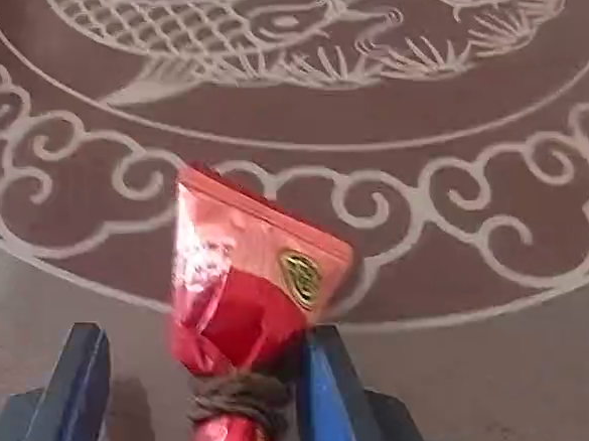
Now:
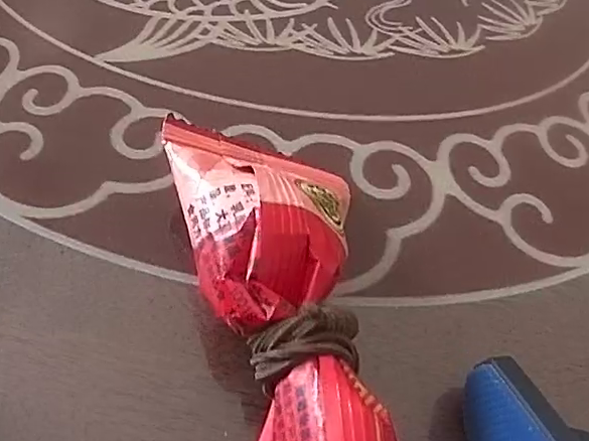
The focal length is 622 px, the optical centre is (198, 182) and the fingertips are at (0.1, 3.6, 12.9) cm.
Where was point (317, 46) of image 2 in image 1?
[307, 77]
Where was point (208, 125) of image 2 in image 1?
[202, 162]
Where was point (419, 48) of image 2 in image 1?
[407, 71]
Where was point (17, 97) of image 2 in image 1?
[29, 143]
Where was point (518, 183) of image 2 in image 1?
[498, 204]
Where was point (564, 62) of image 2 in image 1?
[557, 73]
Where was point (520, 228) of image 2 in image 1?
[497, 250]
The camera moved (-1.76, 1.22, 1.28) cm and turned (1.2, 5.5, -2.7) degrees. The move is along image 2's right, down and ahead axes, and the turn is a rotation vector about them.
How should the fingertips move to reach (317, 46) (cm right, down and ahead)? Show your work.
In image 1: (307, 77)
Lens distortion: small
Without the rotation = (307, 77) rotated by (-1.2, -5.5, 2.7) degrees = (250, 95)
Disparity in x = 250 - 317 = -67 px
Pixels from centre = 250 - 198 = 52 px
Depth = (focal length · move right - pixels from centre · move ahead) / disparity = (622 · (-1.76) - 52 · 1.28) / (-67) = (-1094.72 - 66.56) / (-67) = -1161.28 / (-67) = 17.3 cm
Right of the camera = (x - centre x) · depth / focal length = (317 - 198) · 17.3 / 622 = 3.3 cm
Down from the camera = (y - centre y) · depth / focal length = (46 - 182) · 17.3 / 622 = -3.8 cm
From the fingertips = (right, down, depth) - fingertips = (3.3, -3.8, 17.3) - (0.1, 3.6, 12.9) = (3.2, -7.4, 4.4) cm
Between the fingers? no
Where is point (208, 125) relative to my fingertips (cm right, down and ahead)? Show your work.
In image 1: (202, 162)
Lens distortion: small
Without the rotation = (202, 162) rotated by (-1.2, -5.5, 2.7) degrees = (143, 174)
Disparity in x = 143 - 208 = -65 px
Pixels from centre = 143 - 198 = -55 px
Depth = (focal length · move right - pixels from centre · move ahead) / disparity = (622 · (-1.76) - (-55) · 1.28) / (-65) = (-1094.72 - (-70.4)) / (-65) = -1024.32 / (-65) = 15.8 cm
Right of the camera = (x - centre x) · depth / focal length = (208 - 198) · 15.8 / 622 = 0.3 cm
Down from the camera = (y - centre y) · depth / focal length = (125 - 182) · 15.8 / 622 = -1.4 cm
From the fingertips = (right, down, depth) - fingertips = (0.3, -1.4, 15.8) - (0.1, 3.6, 12.9) = (0.2, -5.0, 2.9) cm
Between the fingers? no
